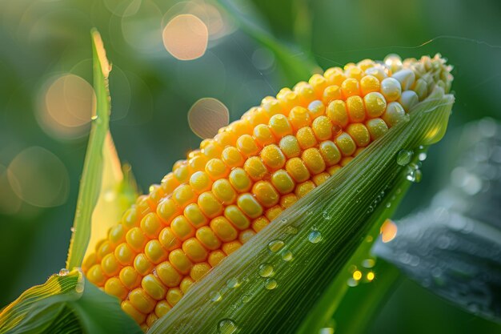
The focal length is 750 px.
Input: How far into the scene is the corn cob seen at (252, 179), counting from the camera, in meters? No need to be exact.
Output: 0.26 meters
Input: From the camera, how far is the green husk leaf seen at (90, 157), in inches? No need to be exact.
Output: 11 inches
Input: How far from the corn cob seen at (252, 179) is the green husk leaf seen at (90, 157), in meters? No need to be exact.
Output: 0.06 meters
